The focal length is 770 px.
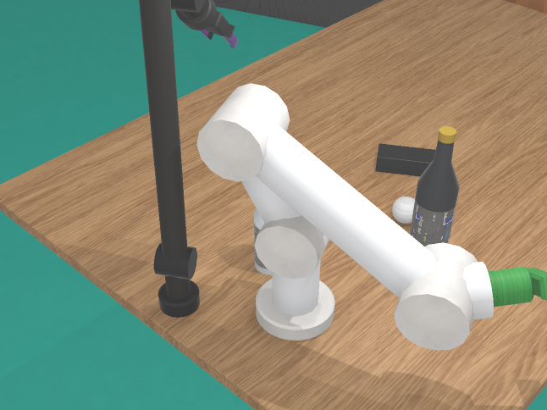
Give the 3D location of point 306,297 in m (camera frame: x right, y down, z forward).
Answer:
(0.058, 0.161, 1.341)

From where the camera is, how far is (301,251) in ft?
4.065

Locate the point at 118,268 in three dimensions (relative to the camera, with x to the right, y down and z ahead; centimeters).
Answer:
(-30.0, 12.4, 150.5)

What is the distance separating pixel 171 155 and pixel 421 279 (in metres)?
0.427

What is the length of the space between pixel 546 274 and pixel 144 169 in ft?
3.207

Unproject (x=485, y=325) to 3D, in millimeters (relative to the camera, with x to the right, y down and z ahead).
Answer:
(383, 218, 1394)

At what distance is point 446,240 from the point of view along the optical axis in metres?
1.467

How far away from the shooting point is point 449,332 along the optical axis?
110.4 cm

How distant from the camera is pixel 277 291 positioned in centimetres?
134.9

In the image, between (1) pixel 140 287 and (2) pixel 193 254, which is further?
(1) pixel 140 287

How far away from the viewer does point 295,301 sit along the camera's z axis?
134.1 cm

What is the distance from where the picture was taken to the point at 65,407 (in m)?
2.333

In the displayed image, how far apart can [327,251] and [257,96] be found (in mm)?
458

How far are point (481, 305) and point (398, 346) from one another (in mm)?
277

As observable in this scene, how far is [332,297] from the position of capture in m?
1.398

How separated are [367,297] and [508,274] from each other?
37.0cm

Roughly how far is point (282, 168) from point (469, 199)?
67.6cm

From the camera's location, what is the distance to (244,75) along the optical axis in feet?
6.975

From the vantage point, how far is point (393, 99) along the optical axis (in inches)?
80.00
